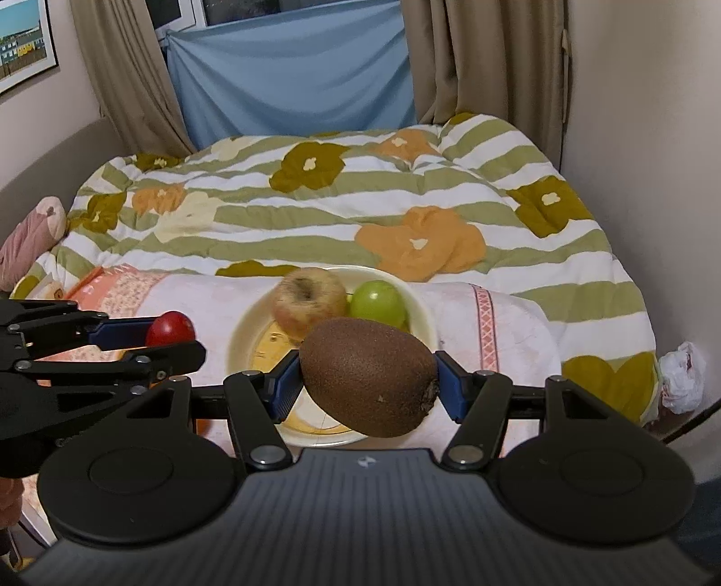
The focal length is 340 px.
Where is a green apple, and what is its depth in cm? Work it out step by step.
Position in the image: (376, 299)
Edges: (352, 295), (405, 307)
Span in pixels = √((405 - 352)² + (307 - 295)²) = 54 px
Actual span ≈ 5.0 cm
Distance from the camera = focal length × actual span / span in pixels = 340 × 5.0 / 54 = 31.5 cm
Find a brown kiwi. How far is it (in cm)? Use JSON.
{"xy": [371, 375], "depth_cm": 11.3}
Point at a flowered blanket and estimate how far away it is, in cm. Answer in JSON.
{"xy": [459, 200], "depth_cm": 76.4}
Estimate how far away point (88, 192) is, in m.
1.016
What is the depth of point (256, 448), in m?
0.059
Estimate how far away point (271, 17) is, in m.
1.097
